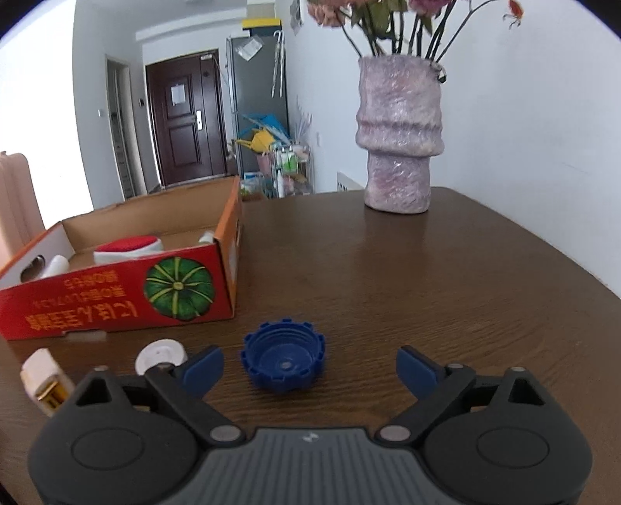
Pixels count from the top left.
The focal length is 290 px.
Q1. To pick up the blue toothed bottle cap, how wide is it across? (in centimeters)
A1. 5.2 cm

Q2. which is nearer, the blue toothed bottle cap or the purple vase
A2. The blue toothed bottle cap

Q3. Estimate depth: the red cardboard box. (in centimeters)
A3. 20.3 cm

